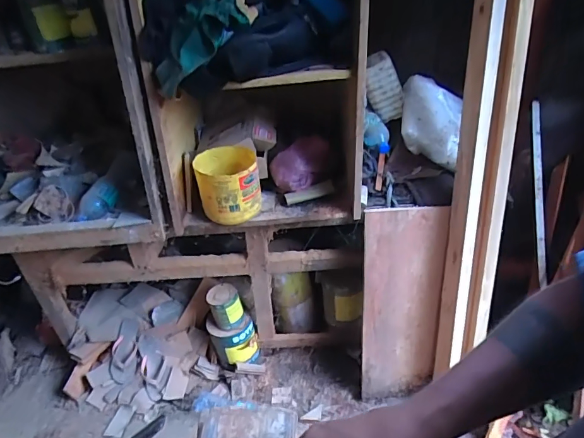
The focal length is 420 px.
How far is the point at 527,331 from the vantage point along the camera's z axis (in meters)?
0.354

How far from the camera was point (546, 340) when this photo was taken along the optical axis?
34.1 cm

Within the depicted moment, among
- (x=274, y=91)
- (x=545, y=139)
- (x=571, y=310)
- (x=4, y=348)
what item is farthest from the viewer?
(x=4, y=348)

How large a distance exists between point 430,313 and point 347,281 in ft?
0.952

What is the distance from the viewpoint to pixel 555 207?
5.493 ft

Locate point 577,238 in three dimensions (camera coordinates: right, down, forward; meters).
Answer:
(0.897, 0.062, 1.292)

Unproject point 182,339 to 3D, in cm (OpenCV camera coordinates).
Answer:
(-41.5, 45.9, 161.5)

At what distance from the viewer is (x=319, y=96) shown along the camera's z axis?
1.025 metres

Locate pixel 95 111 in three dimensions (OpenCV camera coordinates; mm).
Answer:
(-630, -345, 1365)

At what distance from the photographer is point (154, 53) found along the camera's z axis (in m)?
0.892

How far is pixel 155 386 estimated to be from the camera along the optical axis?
5.059 ft

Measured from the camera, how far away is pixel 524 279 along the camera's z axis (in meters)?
1.673

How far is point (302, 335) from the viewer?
1583 mm

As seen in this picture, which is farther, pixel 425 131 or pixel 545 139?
pixel 545 139

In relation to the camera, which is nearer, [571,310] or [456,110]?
[571,310]

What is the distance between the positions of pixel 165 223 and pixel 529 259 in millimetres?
1412

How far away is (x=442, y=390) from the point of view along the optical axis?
0.339 meters

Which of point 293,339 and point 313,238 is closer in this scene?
point 313,238

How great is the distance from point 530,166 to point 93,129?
1.600 m

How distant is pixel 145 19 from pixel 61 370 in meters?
1.446

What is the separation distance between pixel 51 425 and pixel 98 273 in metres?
0.594

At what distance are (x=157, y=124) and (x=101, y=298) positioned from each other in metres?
1.047

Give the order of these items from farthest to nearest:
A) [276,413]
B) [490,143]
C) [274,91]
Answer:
[490,143]
[274,91]
[276,413]
